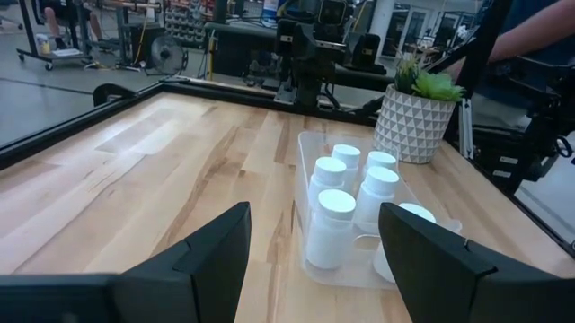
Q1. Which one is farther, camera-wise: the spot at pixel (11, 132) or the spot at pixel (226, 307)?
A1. the spot at pixel (11, 132)

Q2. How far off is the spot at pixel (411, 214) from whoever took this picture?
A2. about 0.093 meters

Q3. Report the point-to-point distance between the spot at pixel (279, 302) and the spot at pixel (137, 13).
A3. about 4.603 meters

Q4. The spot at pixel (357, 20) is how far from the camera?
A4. about 0.541 meters

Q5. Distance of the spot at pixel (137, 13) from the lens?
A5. about 3.814 meters

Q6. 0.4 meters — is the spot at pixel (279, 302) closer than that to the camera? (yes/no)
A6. yes

